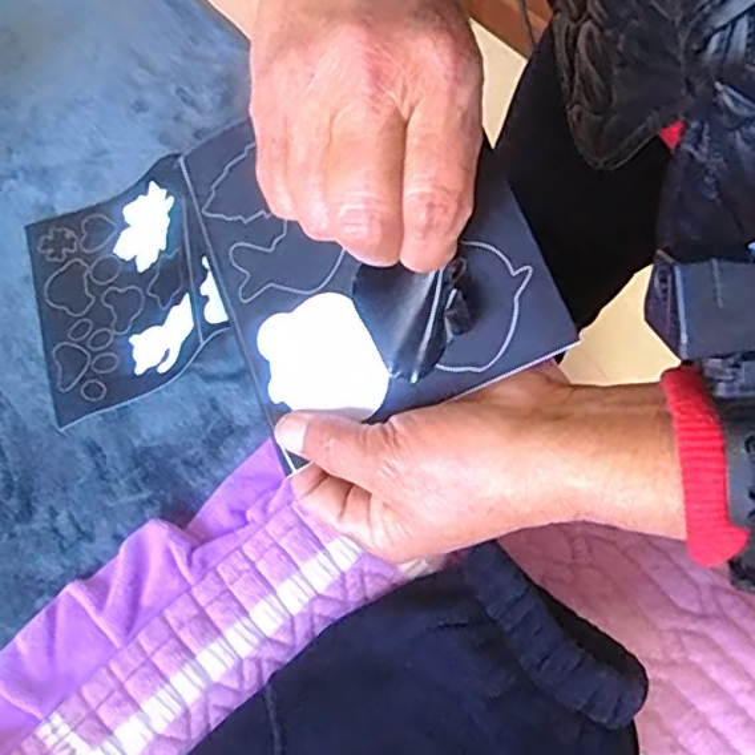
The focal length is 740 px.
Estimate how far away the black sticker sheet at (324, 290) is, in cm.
28.7
